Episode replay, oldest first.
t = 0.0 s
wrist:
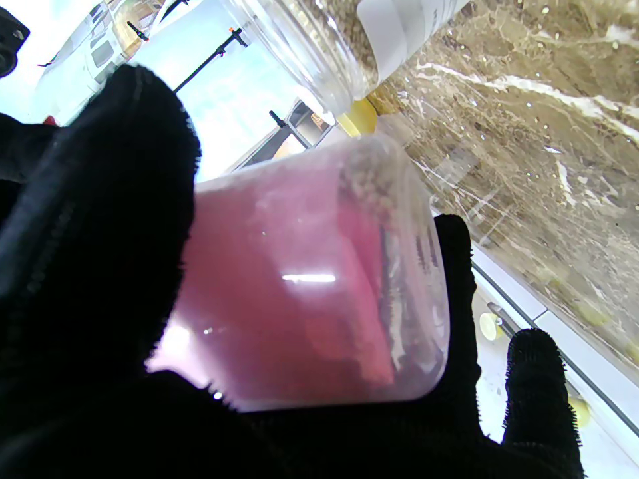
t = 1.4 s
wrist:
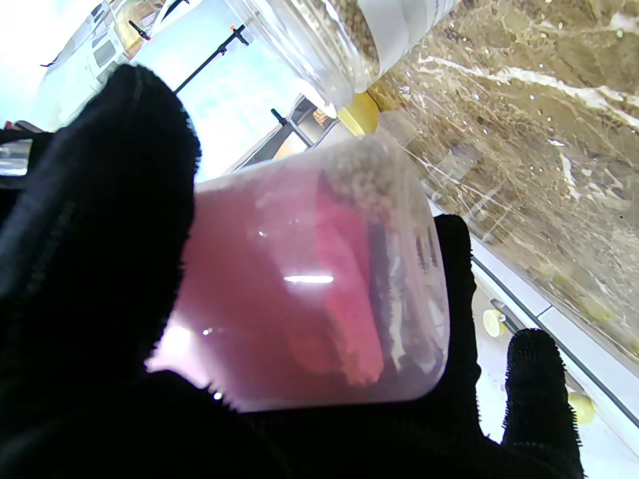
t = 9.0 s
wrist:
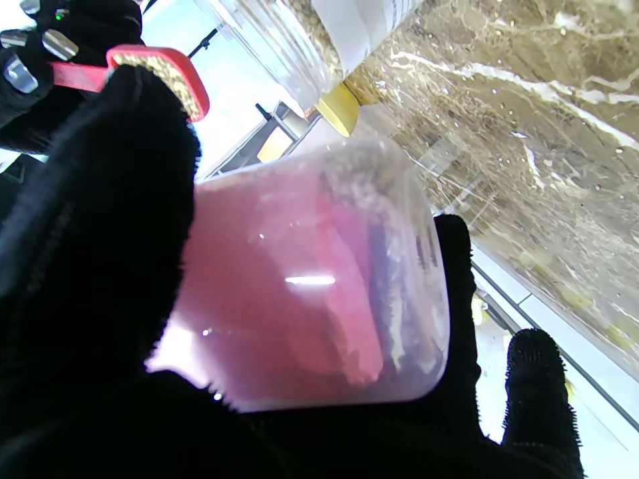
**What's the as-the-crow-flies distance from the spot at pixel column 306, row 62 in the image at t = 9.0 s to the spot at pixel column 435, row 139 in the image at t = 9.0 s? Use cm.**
23.7cm

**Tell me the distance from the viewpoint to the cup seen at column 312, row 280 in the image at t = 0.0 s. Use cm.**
7.6cm

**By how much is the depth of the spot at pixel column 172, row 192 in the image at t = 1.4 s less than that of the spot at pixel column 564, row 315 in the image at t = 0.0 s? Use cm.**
37.0cm

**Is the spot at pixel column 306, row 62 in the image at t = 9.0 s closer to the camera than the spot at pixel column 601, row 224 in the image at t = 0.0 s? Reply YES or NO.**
YES

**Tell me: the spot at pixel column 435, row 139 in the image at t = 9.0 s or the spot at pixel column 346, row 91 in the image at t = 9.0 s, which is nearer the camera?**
the spot at pixel column 435, row 139 in the image at t = 9.0 s

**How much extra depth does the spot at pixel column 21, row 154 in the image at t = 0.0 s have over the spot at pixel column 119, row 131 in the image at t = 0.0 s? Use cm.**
7.0cm

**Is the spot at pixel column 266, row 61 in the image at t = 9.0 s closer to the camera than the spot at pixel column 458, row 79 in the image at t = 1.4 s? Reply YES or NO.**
YES

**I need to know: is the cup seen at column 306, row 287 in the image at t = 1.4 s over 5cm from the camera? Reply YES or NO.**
YES

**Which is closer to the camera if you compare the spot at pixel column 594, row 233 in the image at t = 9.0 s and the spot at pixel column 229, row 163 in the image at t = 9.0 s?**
the spot at pixel column 594, row 233 in the image at t = 9.0 s

